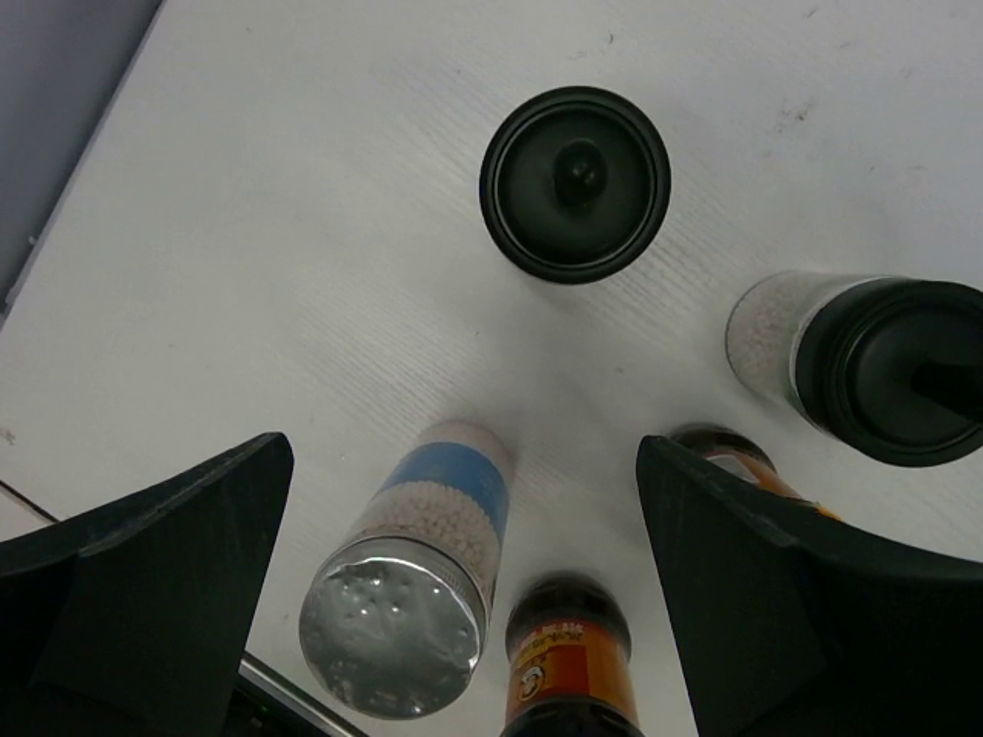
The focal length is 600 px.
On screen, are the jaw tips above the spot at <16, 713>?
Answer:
yes
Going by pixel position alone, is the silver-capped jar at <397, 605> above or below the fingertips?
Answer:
below
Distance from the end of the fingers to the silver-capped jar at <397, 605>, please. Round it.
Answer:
approx. 6 centimeters
